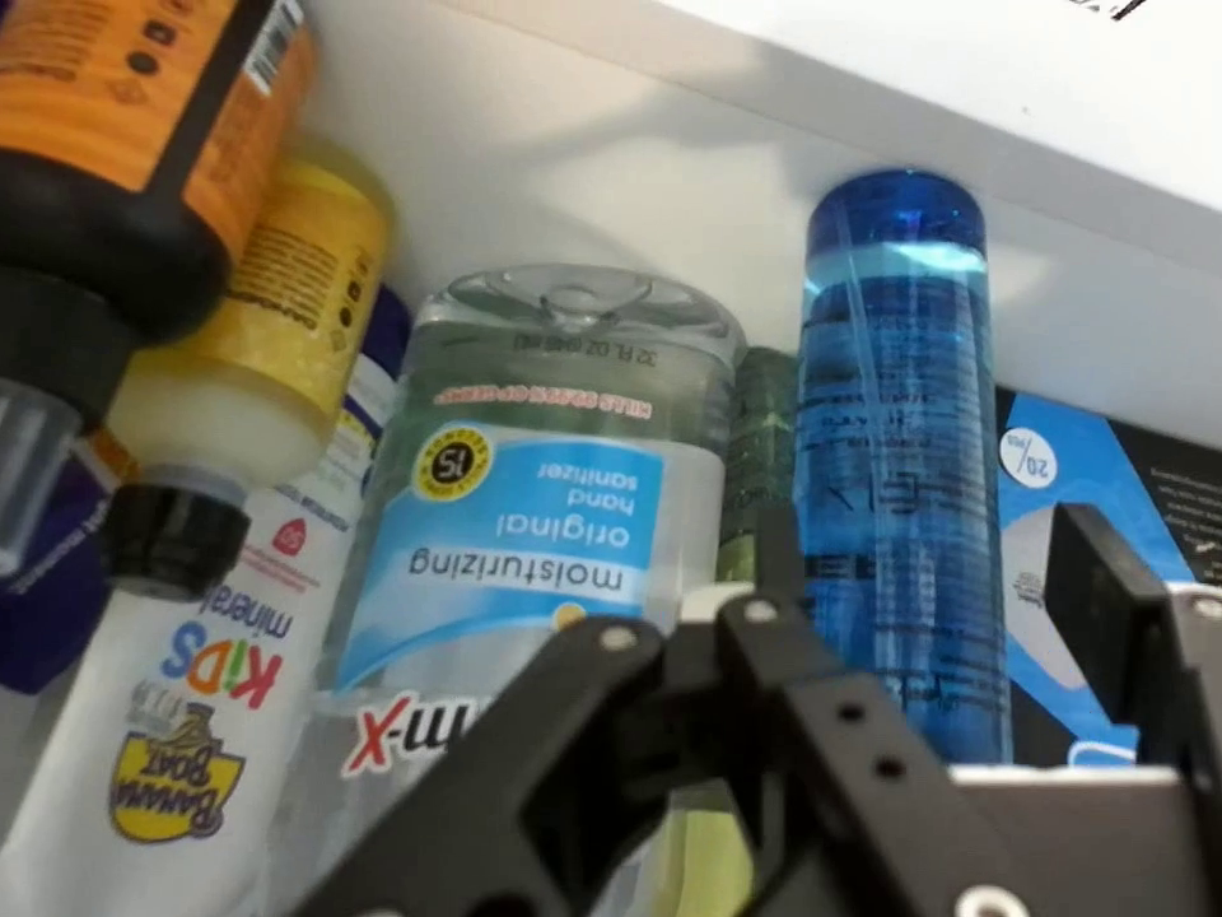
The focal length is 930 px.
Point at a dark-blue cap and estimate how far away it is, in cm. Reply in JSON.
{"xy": [899, 205], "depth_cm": 22.7}
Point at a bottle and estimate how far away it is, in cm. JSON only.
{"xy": [892, 434], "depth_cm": 20.0}
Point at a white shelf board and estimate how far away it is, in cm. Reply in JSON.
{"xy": [554, 157], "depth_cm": 23.3}
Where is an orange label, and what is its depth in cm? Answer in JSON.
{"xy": [78, 97], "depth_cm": 15.3}
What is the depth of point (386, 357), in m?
0.27
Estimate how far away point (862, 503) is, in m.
0.20
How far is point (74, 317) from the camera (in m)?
0.15
